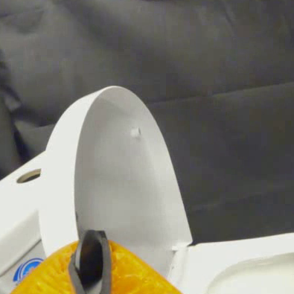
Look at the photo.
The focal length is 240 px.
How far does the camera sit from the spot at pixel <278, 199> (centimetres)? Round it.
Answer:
about 72 centimetres
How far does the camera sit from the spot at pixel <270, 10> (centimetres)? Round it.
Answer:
about 50 centimetres
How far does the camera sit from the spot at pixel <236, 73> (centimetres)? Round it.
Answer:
about 57 centimetres
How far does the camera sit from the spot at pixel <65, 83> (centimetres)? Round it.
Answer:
about 58 centimetres
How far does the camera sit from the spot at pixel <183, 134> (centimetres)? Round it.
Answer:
about 64 centimetres
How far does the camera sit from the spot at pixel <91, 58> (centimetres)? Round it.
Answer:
about 56 centimetres
